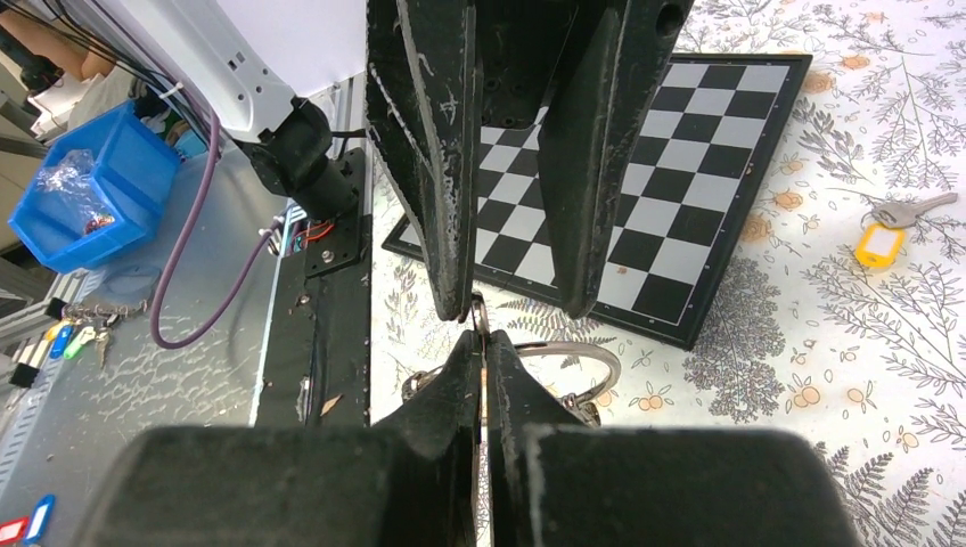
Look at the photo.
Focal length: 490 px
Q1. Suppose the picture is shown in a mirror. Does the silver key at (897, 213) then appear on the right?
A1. No.

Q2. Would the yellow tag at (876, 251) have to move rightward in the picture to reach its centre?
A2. No.

